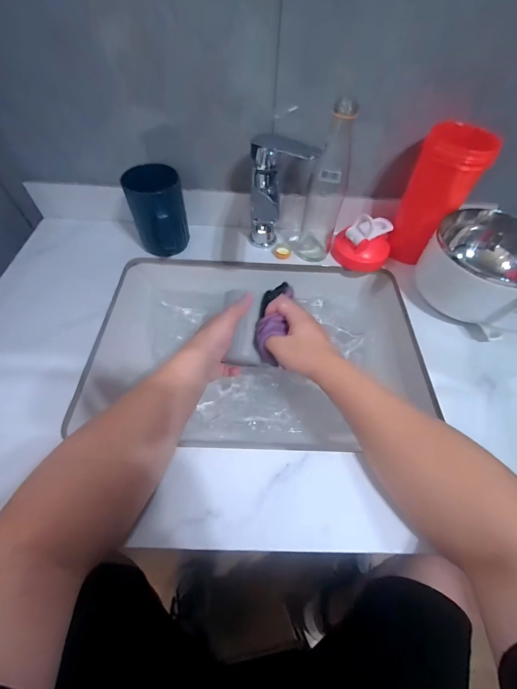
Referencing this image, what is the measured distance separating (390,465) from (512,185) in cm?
79.2

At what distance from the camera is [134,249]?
0.506m

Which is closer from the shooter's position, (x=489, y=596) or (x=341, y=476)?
(x=489, y=596)

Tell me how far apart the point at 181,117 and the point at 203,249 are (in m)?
0.181

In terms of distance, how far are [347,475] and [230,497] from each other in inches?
4.95

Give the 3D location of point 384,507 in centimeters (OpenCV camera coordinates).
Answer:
(12.8, 16.5, 29.5)

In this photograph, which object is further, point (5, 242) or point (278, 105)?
point (5, 242)

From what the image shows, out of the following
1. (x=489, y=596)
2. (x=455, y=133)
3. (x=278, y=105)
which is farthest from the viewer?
(x=278, y=105)

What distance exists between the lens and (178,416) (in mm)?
313

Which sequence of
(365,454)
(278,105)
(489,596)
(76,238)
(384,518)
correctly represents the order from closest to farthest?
(489,596)
(384,518)
(365,454)
(278,105)
(76,238)

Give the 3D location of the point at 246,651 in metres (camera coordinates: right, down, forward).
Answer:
(-0.029, 0.749, 0.712)

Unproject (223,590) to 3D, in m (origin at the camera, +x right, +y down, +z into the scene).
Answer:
(-0.108, 0.752, 0.892)

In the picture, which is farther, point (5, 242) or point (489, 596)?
point (5, 242)

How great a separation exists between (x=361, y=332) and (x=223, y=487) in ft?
1.132

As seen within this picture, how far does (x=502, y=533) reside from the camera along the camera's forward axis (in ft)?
0.742

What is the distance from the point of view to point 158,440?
0.287 metres

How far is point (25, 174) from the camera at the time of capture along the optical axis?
0.470 meters

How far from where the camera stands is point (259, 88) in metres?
0.376

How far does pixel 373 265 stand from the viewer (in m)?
0.491

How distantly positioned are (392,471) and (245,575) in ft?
2.956

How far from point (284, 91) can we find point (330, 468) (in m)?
0.471

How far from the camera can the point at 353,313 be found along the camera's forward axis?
538 mm

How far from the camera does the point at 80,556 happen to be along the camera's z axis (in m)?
0.213
